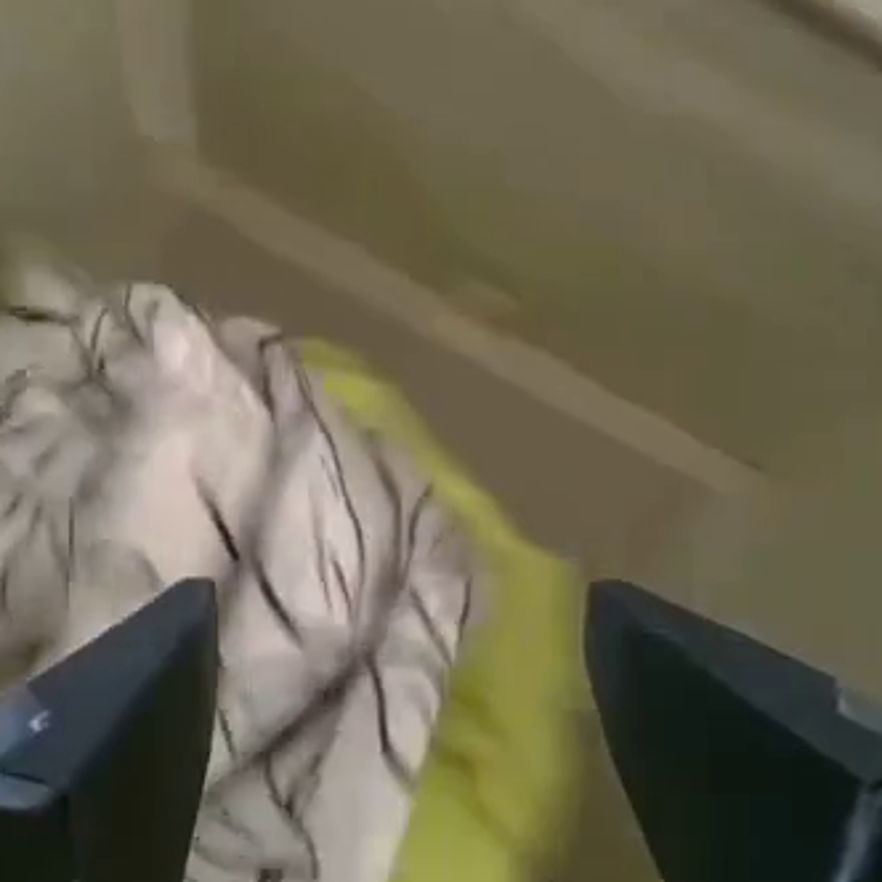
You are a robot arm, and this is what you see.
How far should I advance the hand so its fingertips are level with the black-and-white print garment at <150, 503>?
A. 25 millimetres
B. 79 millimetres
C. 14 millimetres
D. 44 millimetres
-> B.
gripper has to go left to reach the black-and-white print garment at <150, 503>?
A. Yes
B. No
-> A.
